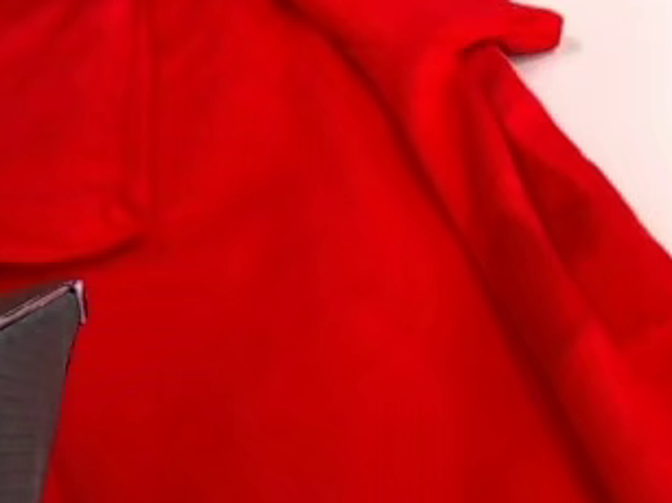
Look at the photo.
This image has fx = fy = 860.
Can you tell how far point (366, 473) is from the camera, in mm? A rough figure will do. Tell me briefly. 181 millimeters from the camera.
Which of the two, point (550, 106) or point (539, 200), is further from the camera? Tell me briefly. Point (550, 106) is further away.
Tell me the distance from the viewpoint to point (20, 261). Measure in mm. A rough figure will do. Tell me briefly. About 226 millimeters.
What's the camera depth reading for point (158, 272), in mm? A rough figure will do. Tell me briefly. Maybe 222 millimeters.
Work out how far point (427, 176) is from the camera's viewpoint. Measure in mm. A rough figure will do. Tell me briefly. Estimated at 234 millimeters.
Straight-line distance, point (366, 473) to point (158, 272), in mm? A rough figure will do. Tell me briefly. roughly 78 millimeters
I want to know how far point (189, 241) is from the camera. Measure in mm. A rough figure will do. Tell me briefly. The camera is 228 millimeters from point (189, 241).
